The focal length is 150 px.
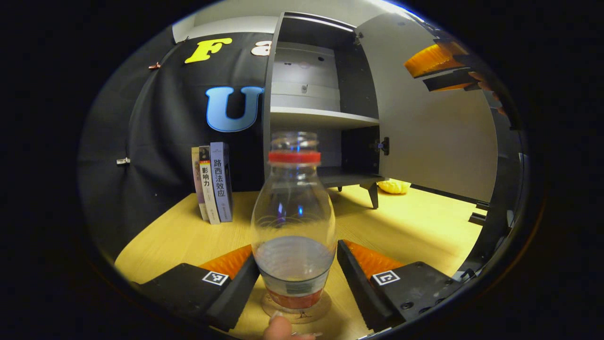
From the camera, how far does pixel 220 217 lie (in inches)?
15.59

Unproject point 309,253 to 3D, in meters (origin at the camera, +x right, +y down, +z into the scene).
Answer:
(0.006, 0.061, 0.087)

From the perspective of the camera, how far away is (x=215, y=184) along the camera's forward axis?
14.66 inches

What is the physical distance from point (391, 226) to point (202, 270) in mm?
463

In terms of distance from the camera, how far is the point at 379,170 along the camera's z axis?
450 millimetres

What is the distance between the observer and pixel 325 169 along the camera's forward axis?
24.13 inches

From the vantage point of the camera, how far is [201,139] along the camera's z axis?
64.0 centimetres

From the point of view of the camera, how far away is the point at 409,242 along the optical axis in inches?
10.68

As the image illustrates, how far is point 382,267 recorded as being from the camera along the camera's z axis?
0.076 metres

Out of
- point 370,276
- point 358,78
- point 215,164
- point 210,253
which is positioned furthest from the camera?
point 358,78

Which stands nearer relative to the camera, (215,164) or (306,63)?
(215,164)

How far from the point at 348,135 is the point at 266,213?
609mm

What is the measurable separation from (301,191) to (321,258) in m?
0.058

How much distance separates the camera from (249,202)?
0.586 meters

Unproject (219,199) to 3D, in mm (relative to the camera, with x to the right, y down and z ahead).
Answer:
(-235, 92, 384)

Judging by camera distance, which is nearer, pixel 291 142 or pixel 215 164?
pixel 291 142

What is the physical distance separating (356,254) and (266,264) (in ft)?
0.242
